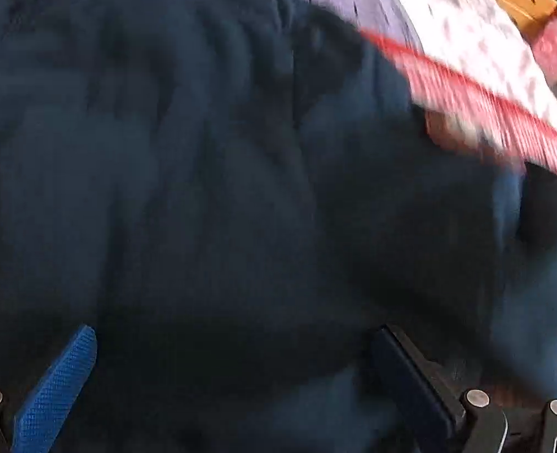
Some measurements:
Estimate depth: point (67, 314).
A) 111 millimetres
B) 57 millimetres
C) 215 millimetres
A
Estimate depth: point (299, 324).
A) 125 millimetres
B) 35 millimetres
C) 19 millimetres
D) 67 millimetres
A
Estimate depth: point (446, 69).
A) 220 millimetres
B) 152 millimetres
A
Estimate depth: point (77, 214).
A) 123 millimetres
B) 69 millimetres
A
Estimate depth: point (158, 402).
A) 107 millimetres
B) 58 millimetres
A
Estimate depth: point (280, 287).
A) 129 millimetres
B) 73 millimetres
A
